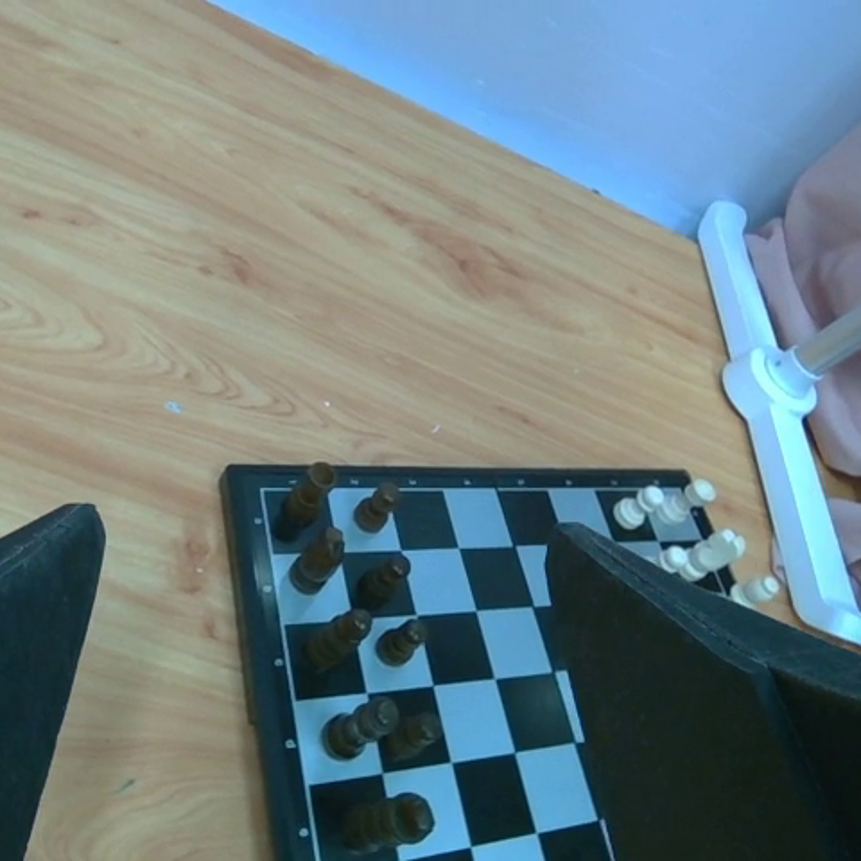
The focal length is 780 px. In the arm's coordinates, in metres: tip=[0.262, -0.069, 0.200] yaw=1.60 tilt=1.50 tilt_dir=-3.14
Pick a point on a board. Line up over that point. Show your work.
Board: pixel (499, 779)
Spot straight below the gripper: (151, 756)
Offset right in the image: about 0.141 m
Offset up in the image: about 0.001 m
Image right, in the arm's axes = (cos(yaw), sin(yaw)) = (cos(1.60), sin(1.60)) = (-0.029, 1.000)
Image up, in the arm's axes = (-sin(yaw), cos(yaw)) = (-1.000, -0.029)
Move = offset right * image right + offset up * image up = 0.141 * (-0.029, 1.000) + 0.001 * (-1.000, -0.029) = (-0.005, 0.141) m
Target = tip + move = (0.262, -0.069) + (-0.005, 0.141) = (0.257, 0.072) m
Distance to move = sqrt((-0.005)^2 + 0.141^2) = 0.141 m
Lined up before moving (within 0.02 m)? 0.141 >= 0.02, so no
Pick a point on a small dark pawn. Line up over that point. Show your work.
Small dark pawn: pixel (399, 644)
Spot straight below the gripper: (151, 756)
Offset right in the image: about 0.087 m
Offset up in the image: about 0.043 m
Image right, in the arm's axes = (cos(yaw), sin(yaw)) = (cos(1.60), sin(1.60)) = (-0.029, 1.000)
Image up, in the arm's axes = (-sin(yaw), cos(yaw)) = (-1.000, -0.029)
Move = offset right * image right + offset up * image up = 0.087 * (-0.029, 1.000) + 0.043 * (-1.000, -0.029) = (-0.046, 0.086) m
Target = tip + move = (0.262, -0.069) + (-0.046, 0.086) = (0.216, 0.017) m
Distance to move = sqrt((-0.046)^2 + 0.086^2) = 0.098 m
Lined up before moving (within 0.02 m)? 0.098 >= 0.02, so no
